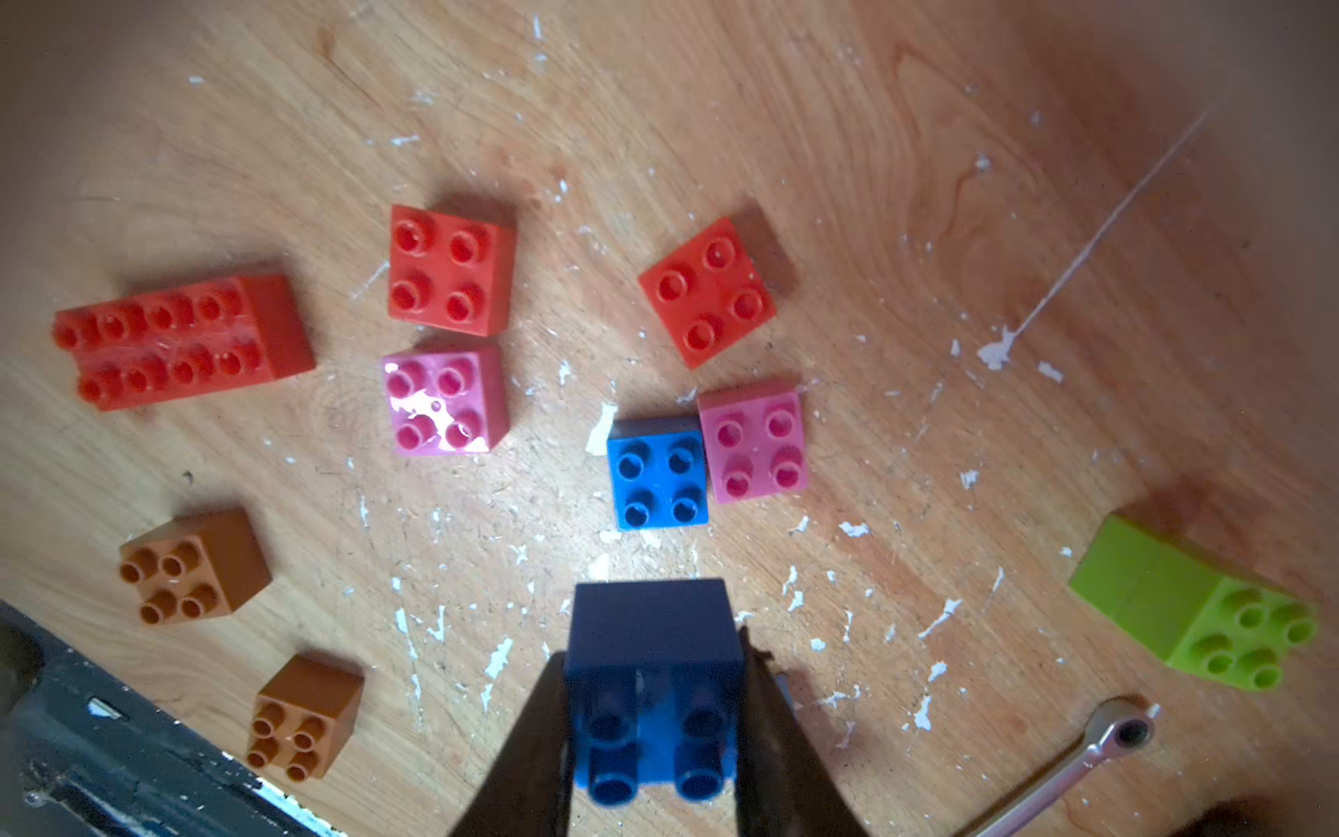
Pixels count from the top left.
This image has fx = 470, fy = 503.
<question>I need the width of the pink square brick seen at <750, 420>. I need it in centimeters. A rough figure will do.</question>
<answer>~3 cm.</answer>
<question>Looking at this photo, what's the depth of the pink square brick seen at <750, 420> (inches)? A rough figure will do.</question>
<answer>~6 in.</answer>
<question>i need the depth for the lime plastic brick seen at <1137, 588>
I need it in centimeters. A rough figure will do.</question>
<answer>~16 cm.</answer>
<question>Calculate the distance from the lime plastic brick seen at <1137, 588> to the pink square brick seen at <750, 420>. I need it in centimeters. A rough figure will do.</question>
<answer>~14 cm.</answer>
